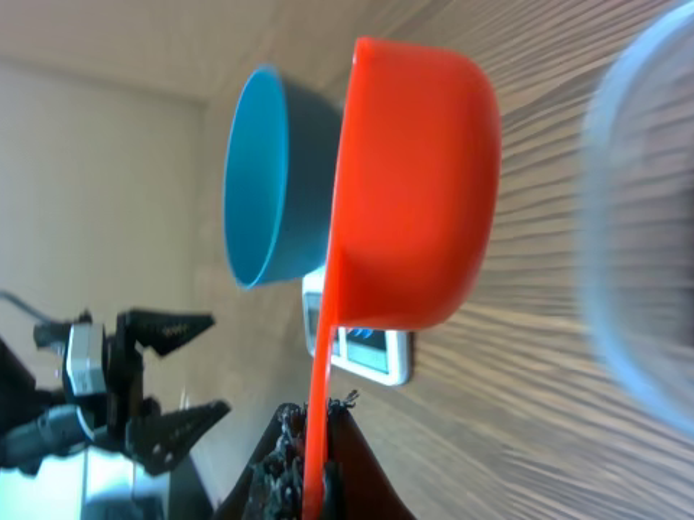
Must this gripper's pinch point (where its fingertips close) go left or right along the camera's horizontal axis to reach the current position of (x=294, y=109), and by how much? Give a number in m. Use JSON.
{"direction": "left", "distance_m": 0.028}

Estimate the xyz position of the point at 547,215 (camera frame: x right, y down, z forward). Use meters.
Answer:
(0.102, -0.023, 0.244)

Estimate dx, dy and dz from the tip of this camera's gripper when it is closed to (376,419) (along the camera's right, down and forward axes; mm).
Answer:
(28, 92, 278)

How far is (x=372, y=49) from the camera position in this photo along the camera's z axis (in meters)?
0.095

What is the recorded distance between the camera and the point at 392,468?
13.73 inches

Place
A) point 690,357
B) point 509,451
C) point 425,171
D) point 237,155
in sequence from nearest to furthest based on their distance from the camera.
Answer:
point 425,171 < point 690,357 < point 509,451 < point 237,155

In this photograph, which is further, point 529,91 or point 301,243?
point 301,243

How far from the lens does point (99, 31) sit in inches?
28.21

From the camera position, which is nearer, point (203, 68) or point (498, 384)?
point (498, 384)

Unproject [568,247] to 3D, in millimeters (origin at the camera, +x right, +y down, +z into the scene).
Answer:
(107, -6, 232)

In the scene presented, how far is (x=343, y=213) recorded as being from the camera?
0.091 meters

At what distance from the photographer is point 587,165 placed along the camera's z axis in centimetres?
14.4

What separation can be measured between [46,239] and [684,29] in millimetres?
1044

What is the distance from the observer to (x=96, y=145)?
93.7 centimetres

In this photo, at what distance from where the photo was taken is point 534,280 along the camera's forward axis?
0.248m

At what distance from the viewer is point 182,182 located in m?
1.036

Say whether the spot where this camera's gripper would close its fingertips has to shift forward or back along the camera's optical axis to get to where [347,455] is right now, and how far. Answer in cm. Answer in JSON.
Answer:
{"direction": "back", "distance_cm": 2.5}

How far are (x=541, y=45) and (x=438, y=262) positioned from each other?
0.213m

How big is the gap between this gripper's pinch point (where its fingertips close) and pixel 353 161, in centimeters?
5.4

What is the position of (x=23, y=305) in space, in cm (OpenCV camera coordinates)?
(-63.4, 9.0, 88.7)

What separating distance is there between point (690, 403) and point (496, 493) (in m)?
0.169

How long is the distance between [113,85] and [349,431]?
1057 millimetres

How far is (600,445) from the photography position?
0.212m

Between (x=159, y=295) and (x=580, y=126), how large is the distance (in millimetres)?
973

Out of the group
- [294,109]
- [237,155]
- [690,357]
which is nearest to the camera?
[690,357]

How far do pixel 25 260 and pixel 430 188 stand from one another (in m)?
1.031

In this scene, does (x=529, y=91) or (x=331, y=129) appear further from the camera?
(x=331, y=129)
